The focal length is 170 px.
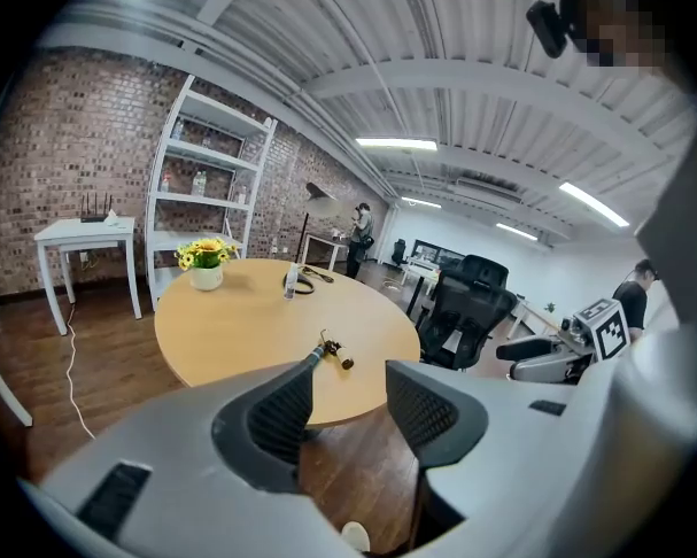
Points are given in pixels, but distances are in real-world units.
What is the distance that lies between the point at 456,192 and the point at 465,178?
0.53 metres

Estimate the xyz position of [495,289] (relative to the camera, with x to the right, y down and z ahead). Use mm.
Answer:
(876, 73, 850)

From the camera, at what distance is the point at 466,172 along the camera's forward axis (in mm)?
2892

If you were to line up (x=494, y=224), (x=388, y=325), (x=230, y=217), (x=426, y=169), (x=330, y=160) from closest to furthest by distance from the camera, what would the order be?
(x=388, y=325) < (x=230, y=217) < (x=330, y=160) < (x=426, y=169) < (x=494, y=224)

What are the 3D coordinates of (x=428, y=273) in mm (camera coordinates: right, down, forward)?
(1215, -73, 2477)

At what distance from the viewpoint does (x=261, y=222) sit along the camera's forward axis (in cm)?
242.0

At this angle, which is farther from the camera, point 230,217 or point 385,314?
point 230,217

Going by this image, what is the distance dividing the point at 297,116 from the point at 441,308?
10.691ft

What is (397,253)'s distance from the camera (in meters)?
5.43

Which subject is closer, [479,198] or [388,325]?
[388,325]

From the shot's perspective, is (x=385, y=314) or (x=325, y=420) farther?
(x=385, y=314)

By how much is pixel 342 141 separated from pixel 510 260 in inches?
212.43

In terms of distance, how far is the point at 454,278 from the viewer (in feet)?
3.35

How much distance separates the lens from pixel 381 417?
1.01 metres

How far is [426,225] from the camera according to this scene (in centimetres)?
497.3

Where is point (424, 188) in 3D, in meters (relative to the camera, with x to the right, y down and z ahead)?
(2.067, -2.449, 4.151)

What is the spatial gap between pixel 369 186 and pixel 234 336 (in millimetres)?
5090

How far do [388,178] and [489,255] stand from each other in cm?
375.6

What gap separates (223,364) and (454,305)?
49.33 inches

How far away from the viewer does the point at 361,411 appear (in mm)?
302

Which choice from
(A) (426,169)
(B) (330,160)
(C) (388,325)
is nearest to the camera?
(C) (388,325)

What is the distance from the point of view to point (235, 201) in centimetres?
195.1

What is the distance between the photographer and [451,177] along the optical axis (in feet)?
11.05
